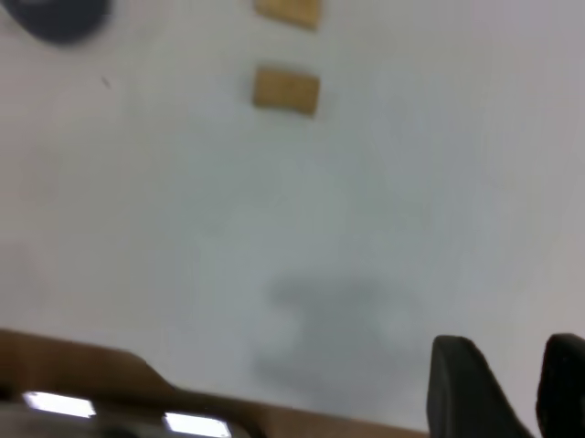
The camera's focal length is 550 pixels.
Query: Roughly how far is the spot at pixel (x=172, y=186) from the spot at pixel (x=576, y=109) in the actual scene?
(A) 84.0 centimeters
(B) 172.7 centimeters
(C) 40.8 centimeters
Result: (C) 40.8 centimeters
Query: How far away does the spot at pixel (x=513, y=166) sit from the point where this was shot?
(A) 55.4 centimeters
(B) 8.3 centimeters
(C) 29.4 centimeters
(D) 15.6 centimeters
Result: (A) 55.4 centimeters
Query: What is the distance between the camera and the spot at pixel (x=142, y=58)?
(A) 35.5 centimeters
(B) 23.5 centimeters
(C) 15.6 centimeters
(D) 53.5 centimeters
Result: (D) 53.5 centimeters
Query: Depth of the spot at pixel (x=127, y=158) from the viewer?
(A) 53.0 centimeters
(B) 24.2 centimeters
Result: (A) 53.0 centimeters
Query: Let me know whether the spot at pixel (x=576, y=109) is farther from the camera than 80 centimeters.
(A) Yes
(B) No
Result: (B) No
